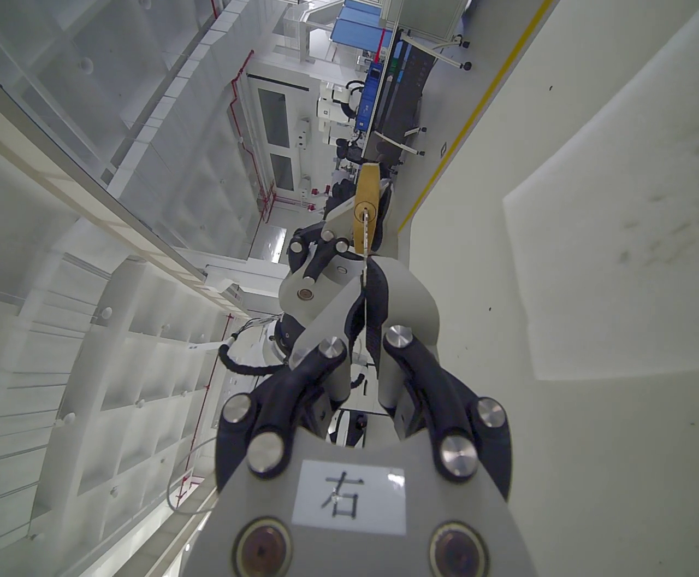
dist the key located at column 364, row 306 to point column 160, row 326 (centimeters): 496.1
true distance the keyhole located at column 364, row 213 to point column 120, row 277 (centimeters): 424.9
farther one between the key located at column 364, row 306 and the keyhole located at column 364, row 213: keyhole
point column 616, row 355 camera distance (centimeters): 16.1
